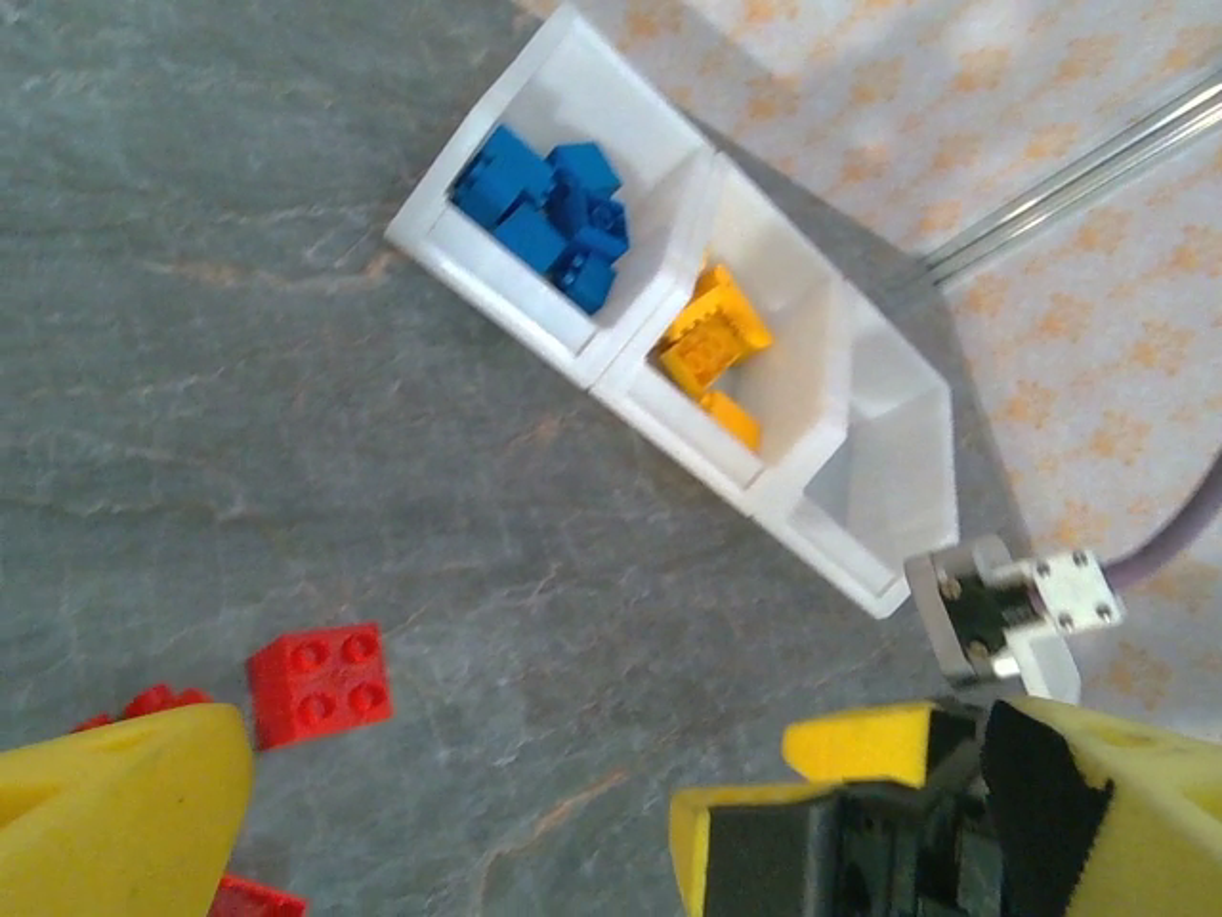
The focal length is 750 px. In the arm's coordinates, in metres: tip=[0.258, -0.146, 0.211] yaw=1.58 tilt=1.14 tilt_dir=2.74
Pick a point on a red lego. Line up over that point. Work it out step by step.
Red lego: at (316, 679)
Spot straight below the gripper: (191, 835)
Error right in the picture ≈ 0.016 m
Error up in the picture ≈ 0.042 m
Picture right, in the arm's axes = (cos(yaw), sin(yaw)) = (cos(1.58), sin(1.58)) = (-0.009, 1.000)
Picture up, in the arm's axes = (-sin(yaw), cos(yaw)) = (-1.000, -0.009)
Move = error right × picture right + error up × picture up = 0.016 × (-0.009, 1.000) + 0.042 × (-1.000, -0.009) = (-0.042, 0.016) m
New position = tip + move = (0.258, -0.146) + (-0.042, 0.016) = (0.216, -0.130) m
Distance to move = √((-0.042)² + 0.016²) = 0.045 m
Lined up before moving (within 0.02 m)? 0.045 ≥ 0.02, so no
